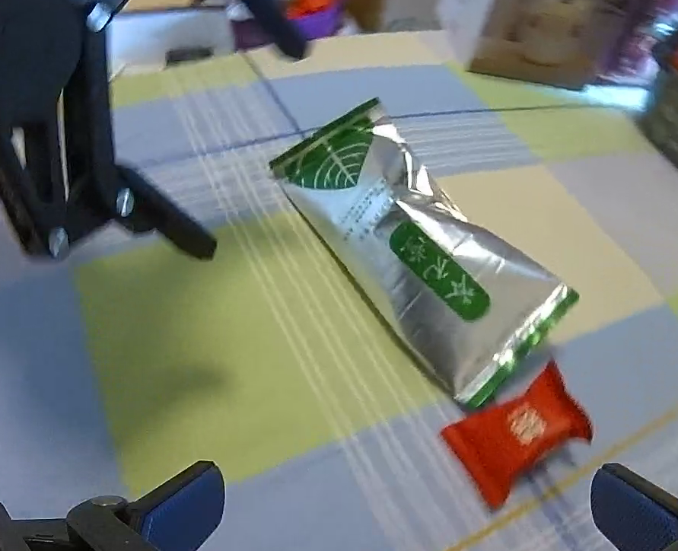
[INFO] viewer distance to the spot at pixel (359, 221): 292 mm
[INFO] the spot at pixel (100, 134) z-depth: 150 mm
[INFO] the spot at pixel (412, 481) depth from viewpoint: 220 mm
[INFO] the spot at pixel (365, 536) compared to the spot at pixel (487, 398), nearer: The spot at pixel (365, 536)
[INFO] camera-to-spot at pixel (71, 267) distance: 262 mm
[INFO] the spot at pixel (578, 449) depth: 240 mm
